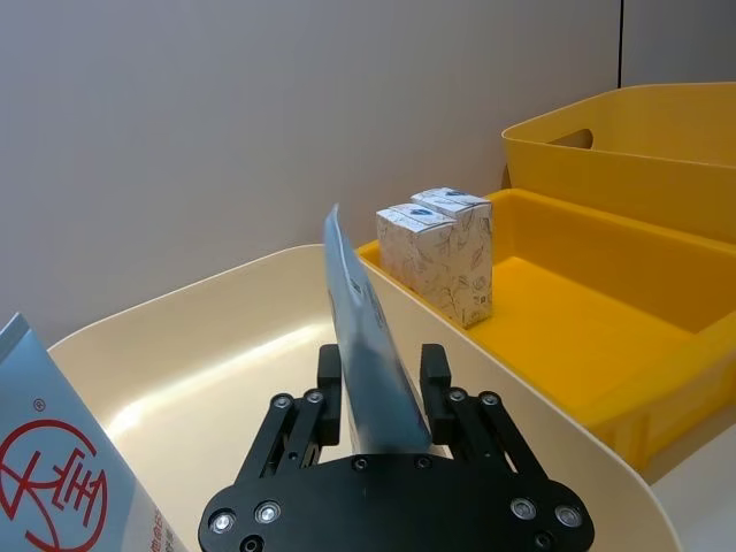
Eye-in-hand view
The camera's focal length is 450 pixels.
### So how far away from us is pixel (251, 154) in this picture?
approx. 14.0 inches

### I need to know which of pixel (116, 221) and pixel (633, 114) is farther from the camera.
pixel (633, 114)

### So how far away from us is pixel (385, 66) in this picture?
approx. 14.9 inches

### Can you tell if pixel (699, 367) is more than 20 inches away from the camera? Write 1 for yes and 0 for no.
0

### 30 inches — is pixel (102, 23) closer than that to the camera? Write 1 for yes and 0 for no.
1

